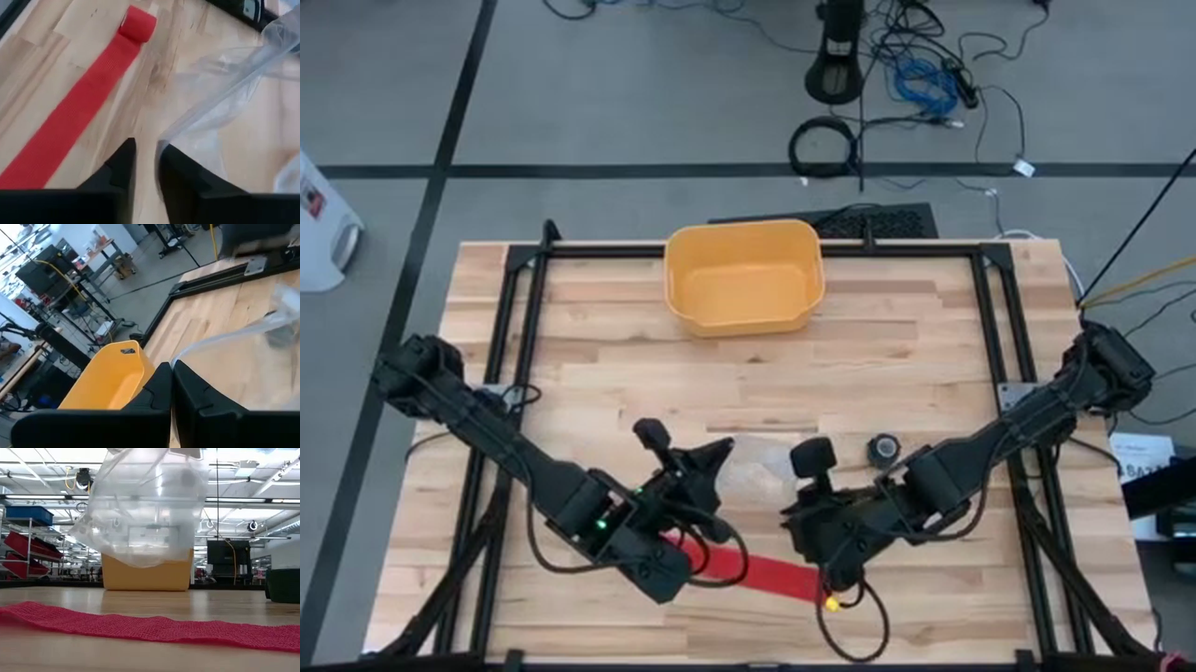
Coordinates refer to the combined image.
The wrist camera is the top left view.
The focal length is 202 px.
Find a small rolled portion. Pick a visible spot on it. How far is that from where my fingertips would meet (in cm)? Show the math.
Where the fingertips would meet: pixel (148, 147), depth ≈ 10.9 cm
Small rolled portion: pixel (137, 23), depth ≈ 32.6 cm
Ahead = object depth − fingertip depth = 32.6 − 10.9 = 21.7 cm
Right of the fingertips ≈ 0.4 cm
Down from the fingertips ≈ -16.5 cm
Straight-line distance = √(ahead² + right² + down²) = √(21.7² + 0.4² + (-16.5)²) = 27.3 cm
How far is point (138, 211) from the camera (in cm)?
27.5
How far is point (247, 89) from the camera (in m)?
0.42
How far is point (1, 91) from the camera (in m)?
0.27
